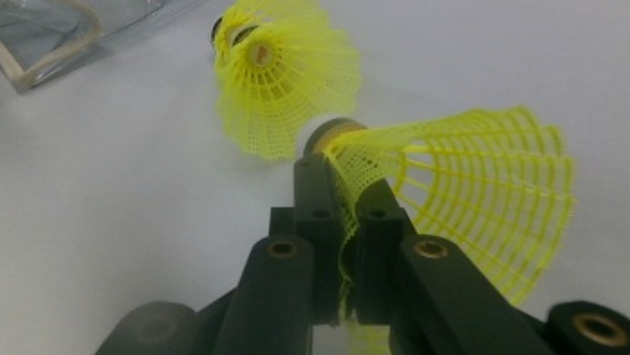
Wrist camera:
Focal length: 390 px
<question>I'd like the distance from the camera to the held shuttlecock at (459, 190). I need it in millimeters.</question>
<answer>About 125 mm.</answer>
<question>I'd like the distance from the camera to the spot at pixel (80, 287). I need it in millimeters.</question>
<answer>About 159 mm.</answer>
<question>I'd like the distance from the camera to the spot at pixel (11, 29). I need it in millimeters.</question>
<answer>About 307 mm.</answer>
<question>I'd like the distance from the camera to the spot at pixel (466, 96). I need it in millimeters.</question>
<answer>About 196 mm.</answer>
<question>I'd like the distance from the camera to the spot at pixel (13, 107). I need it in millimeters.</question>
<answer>About 245 mm.</answer>
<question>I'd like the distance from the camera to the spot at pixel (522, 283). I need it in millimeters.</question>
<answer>About 118 mm.</answer>
